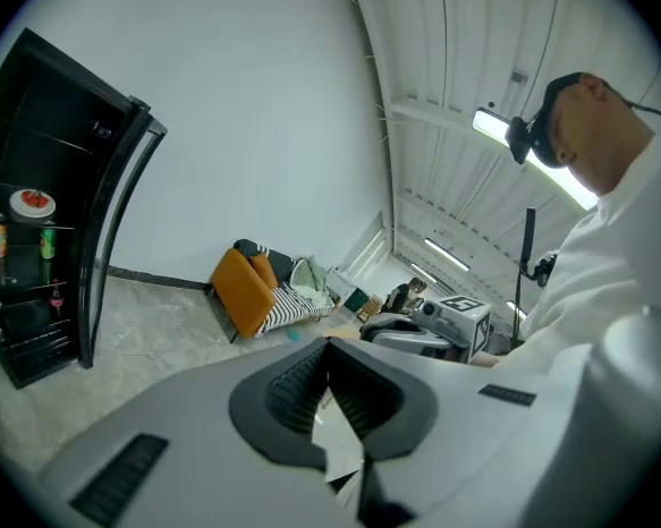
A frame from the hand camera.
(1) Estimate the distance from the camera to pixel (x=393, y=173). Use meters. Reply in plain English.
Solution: The distance between the camera and pixel (x=393, y=173) comes out to 2.31 m.
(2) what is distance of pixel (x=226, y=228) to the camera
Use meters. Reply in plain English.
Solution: The range from the camera to pixel (x=226, y=228) is 1.25 m.
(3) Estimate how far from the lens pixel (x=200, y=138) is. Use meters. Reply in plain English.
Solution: The estimated depth of pixel (x=200, y=138) from the camera is 0.71 m.
